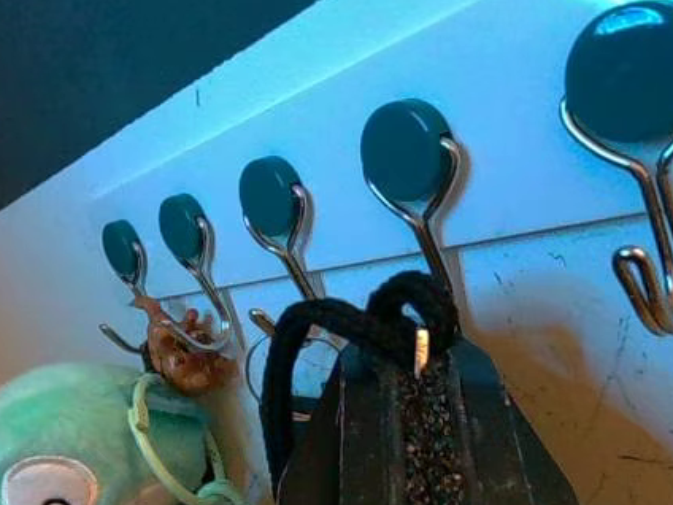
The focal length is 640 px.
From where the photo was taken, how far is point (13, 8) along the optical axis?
0.238 m

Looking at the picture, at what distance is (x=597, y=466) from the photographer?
0.110 meters

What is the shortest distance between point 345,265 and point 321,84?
3.8cm

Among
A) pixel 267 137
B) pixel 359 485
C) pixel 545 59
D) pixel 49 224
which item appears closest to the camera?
pixel 359 485

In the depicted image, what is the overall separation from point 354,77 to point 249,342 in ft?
0.270

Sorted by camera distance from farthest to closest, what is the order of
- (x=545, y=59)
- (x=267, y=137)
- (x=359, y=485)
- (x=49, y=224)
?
(x=49, y=224) → (x=267, y=137) → (x=545, y=59) → (x=359, y=485)

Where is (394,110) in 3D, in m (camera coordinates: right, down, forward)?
(0.010, -0.026, 0.117)

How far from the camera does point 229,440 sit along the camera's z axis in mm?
195

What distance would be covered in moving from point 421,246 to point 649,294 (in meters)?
0.041

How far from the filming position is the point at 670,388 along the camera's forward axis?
0.321 ft

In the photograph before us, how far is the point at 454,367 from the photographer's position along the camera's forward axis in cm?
8.8

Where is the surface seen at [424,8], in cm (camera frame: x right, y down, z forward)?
(1.5, -4.2, 11.0)

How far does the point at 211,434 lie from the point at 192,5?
122 millimetres

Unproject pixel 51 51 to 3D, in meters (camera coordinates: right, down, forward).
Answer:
(-0.099, -0.070, 0.224)

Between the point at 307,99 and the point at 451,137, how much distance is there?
0.037 meters

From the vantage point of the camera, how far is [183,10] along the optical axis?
16.5 centimetres

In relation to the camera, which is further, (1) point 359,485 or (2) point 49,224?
(2) point 49,224

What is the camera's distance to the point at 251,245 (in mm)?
162

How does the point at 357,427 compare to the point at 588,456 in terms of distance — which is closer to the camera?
the point at 357,427

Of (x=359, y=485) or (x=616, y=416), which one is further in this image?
(x=616, y=416)

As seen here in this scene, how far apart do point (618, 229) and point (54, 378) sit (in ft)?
0.474

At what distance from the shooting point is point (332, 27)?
12.6 centimetres

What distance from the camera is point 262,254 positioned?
0.160 meters
